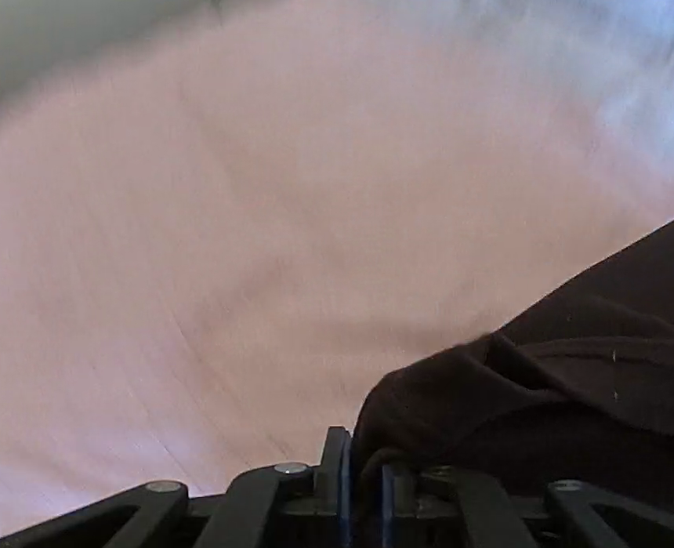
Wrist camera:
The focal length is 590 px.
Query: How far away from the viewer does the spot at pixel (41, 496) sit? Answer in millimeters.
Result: Around 392 millimeters.
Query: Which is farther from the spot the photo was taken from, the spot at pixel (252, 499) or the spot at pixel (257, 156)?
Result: The spot at pixel (257, 156).
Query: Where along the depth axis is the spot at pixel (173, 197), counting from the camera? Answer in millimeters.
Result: Around 600 millimeters.
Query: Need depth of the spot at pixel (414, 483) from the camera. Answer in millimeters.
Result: Around 109 millimeters.
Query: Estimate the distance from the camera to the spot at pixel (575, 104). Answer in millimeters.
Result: Around 633 millimeters.
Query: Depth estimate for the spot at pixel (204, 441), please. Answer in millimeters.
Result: Around 409 millimeters.
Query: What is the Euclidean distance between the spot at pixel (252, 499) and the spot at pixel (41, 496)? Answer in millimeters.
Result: Around 396 millimeters.
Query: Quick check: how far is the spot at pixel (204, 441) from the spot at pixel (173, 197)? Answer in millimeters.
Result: Around 289 millimeters.
